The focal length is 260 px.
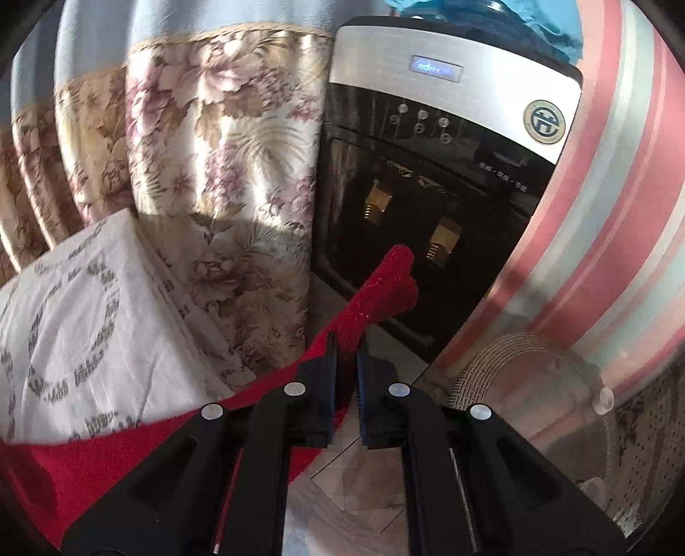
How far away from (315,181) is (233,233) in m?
0.176

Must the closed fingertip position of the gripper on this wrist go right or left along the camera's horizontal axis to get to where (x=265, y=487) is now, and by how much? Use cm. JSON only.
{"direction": "left", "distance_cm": 1.8}

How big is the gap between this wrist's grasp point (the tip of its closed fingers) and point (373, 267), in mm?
396

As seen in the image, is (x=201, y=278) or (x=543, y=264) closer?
(x=201, y=278)

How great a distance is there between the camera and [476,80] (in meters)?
0.210

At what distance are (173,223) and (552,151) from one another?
540 mm

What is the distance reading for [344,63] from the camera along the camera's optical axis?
0.307 meters

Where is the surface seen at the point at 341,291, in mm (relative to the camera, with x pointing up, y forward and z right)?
(-37, 577, -4)

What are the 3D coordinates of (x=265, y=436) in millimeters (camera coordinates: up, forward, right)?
(-41, 56, -20)

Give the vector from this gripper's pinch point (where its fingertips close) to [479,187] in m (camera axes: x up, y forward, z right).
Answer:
(0.142, 0.151, 0.165)

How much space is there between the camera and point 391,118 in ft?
1.025

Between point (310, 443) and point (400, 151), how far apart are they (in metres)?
0.360

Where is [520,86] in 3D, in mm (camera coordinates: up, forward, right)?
(202, 180, 190)

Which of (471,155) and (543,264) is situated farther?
(543,264)

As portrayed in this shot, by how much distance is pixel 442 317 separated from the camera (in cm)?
43.8

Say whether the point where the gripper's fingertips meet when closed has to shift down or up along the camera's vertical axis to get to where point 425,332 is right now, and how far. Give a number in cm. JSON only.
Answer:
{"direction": "down", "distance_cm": 7.5}

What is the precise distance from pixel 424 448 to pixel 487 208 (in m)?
0.310

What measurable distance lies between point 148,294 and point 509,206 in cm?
40.6

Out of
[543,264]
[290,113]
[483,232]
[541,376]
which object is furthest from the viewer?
[543,264]

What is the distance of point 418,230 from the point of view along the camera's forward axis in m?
0.426

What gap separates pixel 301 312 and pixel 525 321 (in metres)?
0.619

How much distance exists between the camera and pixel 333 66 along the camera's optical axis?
0.321 meters

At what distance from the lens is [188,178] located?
14.24 inches

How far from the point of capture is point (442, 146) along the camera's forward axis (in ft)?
0.940

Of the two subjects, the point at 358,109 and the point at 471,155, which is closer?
the point at 471,155

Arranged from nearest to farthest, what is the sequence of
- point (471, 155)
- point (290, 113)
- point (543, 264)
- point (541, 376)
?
point (471, 155) < point (290, 113) < point (541, 376) < point (543, 264)

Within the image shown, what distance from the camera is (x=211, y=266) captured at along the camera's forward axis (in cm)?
46.9
